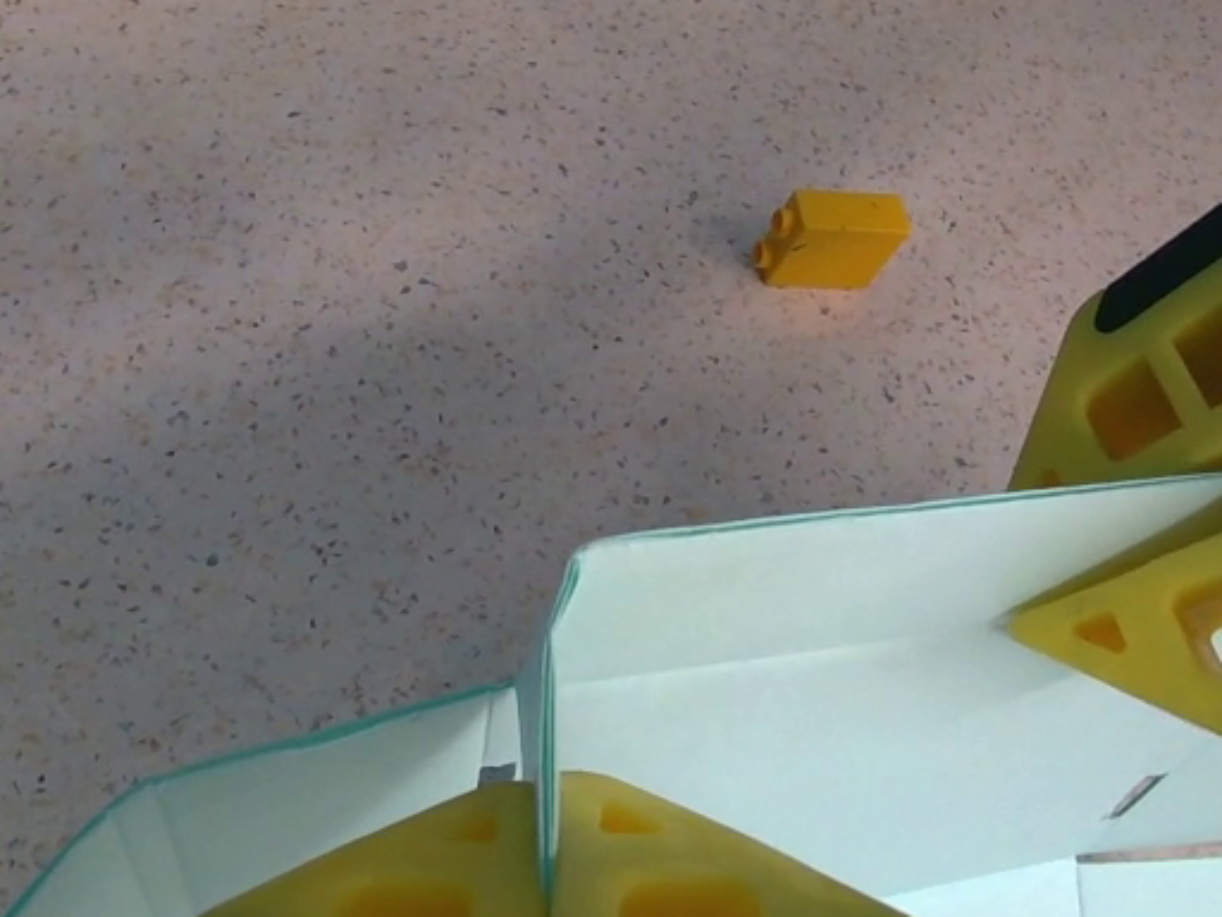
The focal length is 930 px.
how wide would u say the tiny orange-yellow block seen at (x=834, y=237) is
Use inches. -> That'd be about 1.8 inches.
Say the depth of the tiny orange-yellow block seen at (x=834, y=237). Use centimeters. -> Close to 29.6 centimeters.
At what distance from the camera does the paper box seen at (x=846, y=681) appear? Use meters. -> Approximately 0.130 meters.
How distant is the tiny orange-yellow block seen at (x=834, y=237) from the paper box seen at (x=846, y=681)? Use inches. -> Just about 8.1 inches.
